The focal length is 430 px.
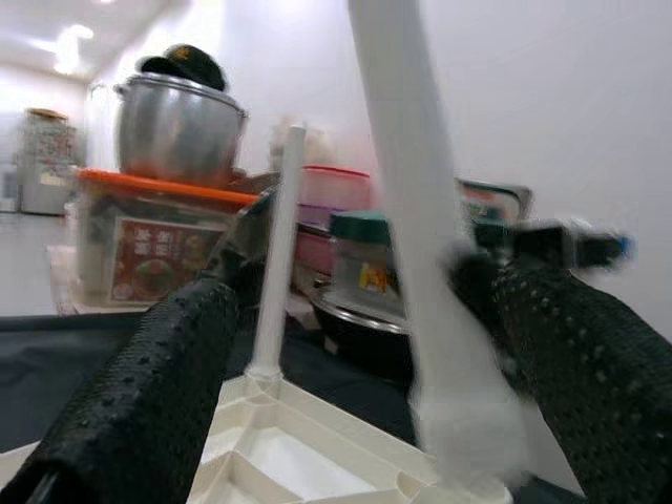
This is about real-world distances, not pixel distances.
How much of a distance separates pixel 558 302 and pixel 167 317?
6.9cm

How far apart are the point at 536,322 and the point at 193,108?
892 mm

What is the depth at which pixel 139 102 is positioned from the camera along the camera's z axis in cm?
83.9

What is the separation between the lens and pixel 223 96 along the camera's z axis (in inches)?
34.89

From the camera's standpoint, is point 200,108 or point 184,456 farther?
point 200,108

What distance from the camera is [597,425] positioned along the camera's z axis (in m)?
0.066

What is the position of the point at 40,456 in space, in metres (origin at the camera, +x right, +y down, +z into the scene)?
(-0.039, 0.027, 0.055)

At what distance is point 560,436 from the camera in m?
0.076

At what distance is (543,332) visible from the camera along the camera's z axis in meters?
0.077

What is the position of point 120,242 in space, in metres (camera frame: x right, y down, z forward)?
(-0.411, -0.020, 0.790)

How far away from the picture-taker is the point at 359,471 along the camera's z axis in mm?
427

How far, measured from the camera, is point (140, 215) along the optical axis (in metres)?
0.793

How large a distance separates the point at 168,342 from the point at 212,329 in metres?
0.016

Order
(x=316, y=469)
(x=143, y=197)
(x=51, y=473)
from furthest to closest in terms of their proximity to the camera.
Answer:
1. (x=143, y=197)
2. (x=316, y=469)
3. (x=51, y=473)

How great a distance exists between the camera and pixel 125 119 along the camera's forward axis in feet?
2.799

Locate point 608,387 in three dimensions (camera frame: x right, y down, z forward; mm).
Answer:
(40, 20, 63)

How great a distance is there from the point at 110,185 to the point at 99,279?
0.184 m

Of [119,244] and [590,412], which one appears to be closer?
[590,412]

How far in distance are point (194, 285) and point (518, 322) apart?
6.6 centimetres

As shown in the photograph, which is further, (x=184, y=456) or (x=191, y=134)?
(x=191, y=134)

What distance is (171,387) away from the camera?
2.55 inches

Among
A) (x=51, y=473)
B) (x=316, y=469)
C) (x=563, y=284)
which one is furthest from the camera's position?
(x=316, y=469)

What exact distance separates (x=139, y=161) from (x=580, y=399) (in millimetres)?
912
